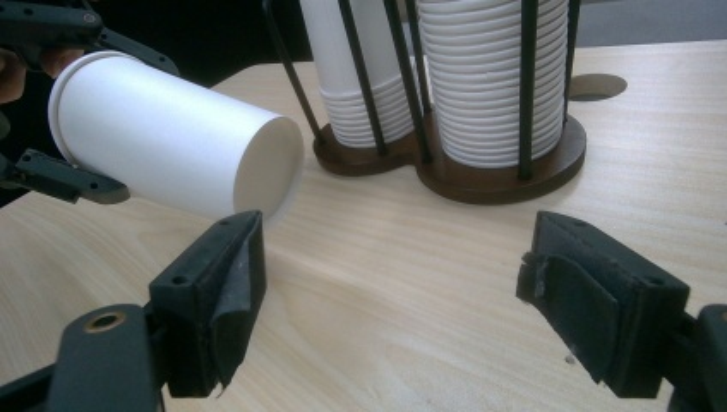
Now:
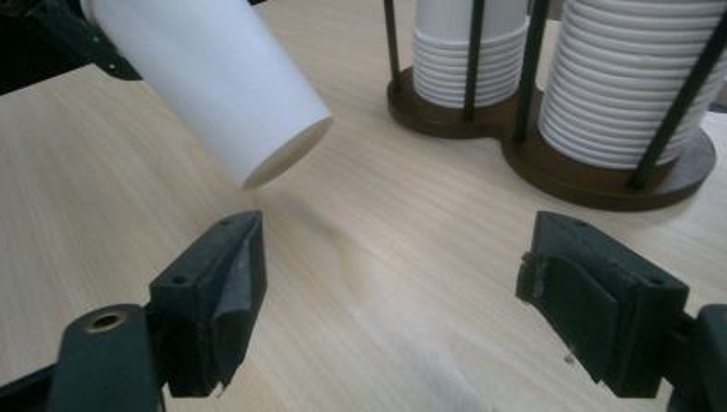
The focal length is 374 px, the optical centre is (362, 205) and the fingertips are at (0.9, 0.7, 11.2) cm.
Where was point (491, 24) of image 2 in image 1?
[376, 73]
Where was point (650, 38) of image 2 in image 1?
[486, 59]
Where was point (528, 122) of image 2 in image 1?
[429, 144]
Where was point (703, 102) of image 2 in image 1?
[548, 99]
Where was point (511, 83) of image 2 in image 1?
[412, 115]
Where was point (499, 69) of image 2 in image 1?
[395, 108]
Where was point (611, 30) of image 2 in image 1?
[457, 58]
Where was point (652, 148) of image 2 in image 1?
[522, 144]
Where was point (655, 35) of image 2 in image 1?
[487, 56]
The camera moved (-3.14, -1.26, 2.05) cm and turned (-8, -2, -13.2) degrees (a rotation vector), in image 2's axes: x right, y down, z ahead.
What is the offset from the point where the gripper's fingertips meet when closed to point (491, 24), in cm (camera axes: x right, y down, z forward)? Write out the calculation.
Match in image 1: (376, 73)
Lens distortion: small
Without the rotation = (376, 73) rotated by (8, 2, 13.2) degrees = (428, 20)
Parallax in x = 428 - 491 = -63 px
Pixels from centre = 428 - 362 = 66 px
Depth = (focal length × move right - pixels from centre × move ahead) / parallax = (374 × (-3.14) - 66 × 2.05) / (-63) = (-1174.36 - 135.3) / (-63) = -1309.66 / (-63) = 20.8 cm
Right of the camera = (x - centre x) × depth / focal length = (491 - 362) × 20.8 / 374 = 7.2 cm
Down from the camera = (y - centre y) × depth / focal length = (24 - 205) × 20.8 / 374 = -10.1 cm
Offset = (right, down, depth) - fingertips = (7.2, -10.1, 20.8) - (0.9, 0.7, 11.2) = (6.3, -10.8, 9.6) cm
Would closing now pinch that exact spot? no
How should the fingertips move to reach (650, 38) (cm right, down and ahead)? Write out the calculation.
Match in image 1: (486, 59)
Lens distortion: small
Without the rotation = (486, 59) rotated by (8, 2, 13.2) degrees = (548, 30)
Parallax in x = 548 - 650 = -102 px
Pixels from centre = 548 - 362 = 186 px
Depth = (focal length × move right - pixels from centre × move ahead) / parallax = (374 × (-3.14) - 186 × 2.05) / (-102) = (-1174.36 - 381.3) / (-102) = -1555.66 / (-102) = 15.3 cm
Right of the camera = (x - centre x) × depth / focal length = (650 - 362) × 15.3 / 374 = 11.8 cm
Down from the camera = (y - centre y) × depth / focal length = (38 - 205) × 15.3 / 374 = -6.8 cm
Offset = (right, down, depth) - fingertips = (11.8, -6.8, 15.3) - (0.9, 0.7, 11.2) = (10.9, -7.5, 4.1) cm
Would closing now pinch that exact spot? no
